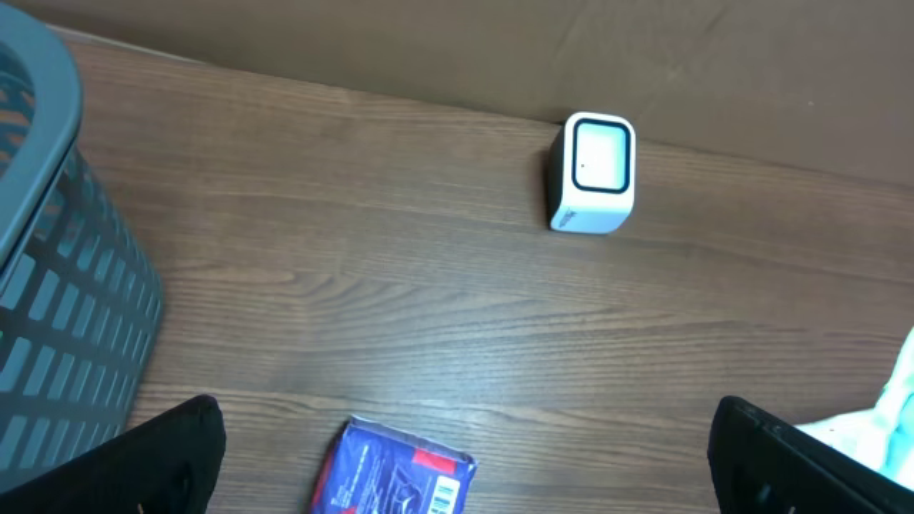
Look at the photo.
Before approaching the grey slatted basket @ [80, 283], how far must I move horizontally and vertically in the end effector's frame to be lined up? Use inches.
left by 9.3 / down by 2.7
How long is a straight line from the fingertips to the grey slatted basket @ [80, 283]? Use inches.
11.9
